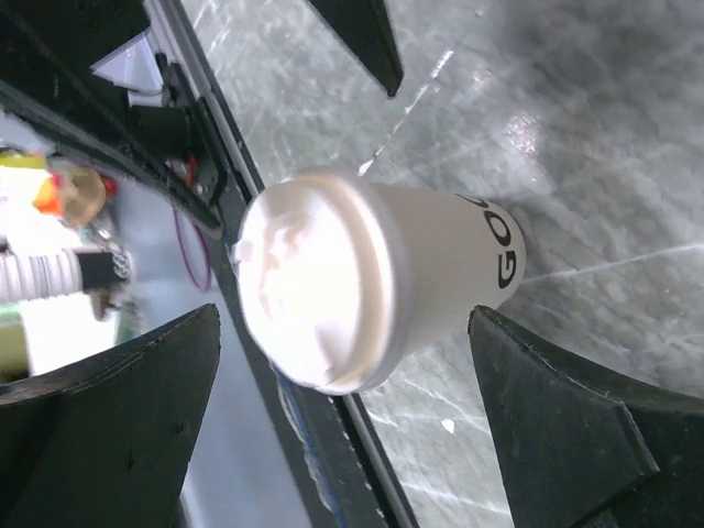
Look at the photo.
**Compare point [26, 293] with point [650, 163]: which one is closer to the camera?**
Point [650, 163]

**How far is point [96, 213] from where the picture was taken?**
34.8 inches

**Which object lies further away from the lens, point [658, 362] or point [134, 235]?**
Point [134, 235]

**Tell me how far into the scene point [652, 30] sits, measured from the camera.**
6.6 inches

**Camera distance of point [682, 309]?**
6.7 inches

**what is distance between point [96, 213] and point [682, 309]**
38.9 inches

